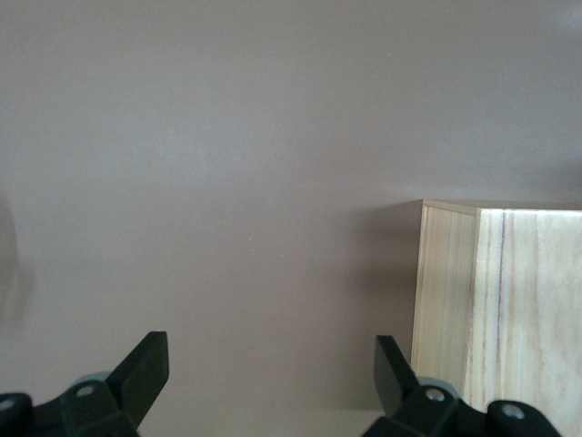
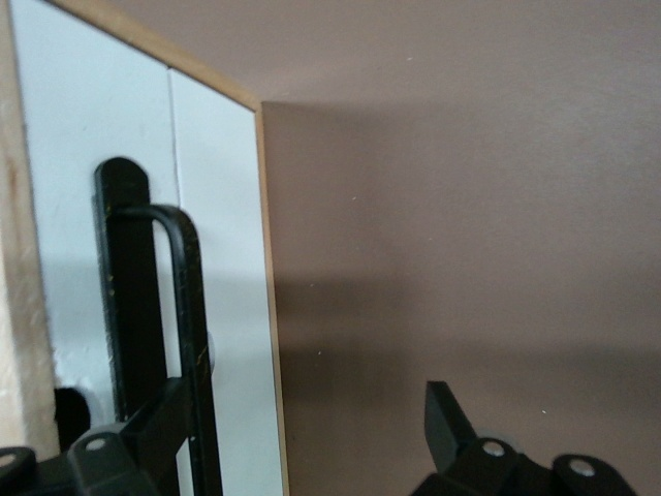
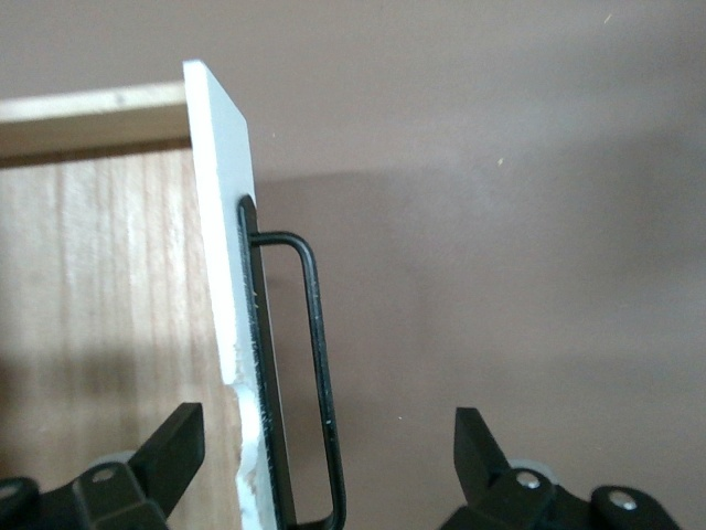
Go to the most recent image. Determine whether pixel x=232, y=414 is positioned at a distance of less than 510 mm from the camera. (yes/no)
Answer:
Yes
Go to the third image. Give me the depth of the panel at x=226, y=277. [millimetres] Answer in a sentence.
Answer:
The distance from the camera to the panel at x=226, y=277 is 151 mm.
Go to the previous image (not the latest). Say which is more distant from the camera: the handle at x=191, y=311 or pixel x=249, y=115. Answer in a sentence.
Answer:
As for the handle at x=191, y=311 and pixel x=249, y=115, the farther away is pixel x=249, y=115.
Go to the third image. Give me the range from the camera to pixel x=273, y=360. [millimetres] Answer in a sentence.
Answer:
In camera coordinates, pixel x=273, y=360 has a depth of 181 mm.
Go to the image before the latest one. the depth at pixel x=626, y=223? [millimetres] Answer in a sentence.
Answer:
From where the picture was taken, pixel x=626, y=223 is about 258 mm away.
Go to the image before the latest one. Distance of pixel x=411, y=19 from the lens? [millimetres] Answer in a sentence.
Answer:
In camera coordinates, pixel x=411, y=19 has a depth of 282 mm.
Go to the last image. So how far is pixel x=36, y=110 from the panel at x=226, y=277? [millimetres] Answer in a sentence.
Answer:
The distance from pixel x=36, y=110 to the panel at x=226, y=277 is 120 mm.
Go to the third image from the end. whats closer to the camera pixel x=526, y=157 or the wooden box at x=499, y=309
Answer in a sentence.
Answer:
Between pixel x=526, y=157 and the wooden box at x=499, y=309, the one that comes first in depth is the wooden box at x=499, y=309.
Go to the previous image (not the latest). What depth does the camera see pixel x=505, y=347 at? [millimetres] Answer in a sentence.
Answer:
Pixel x=505, y=347 has a depth from the camera of 285 mm.
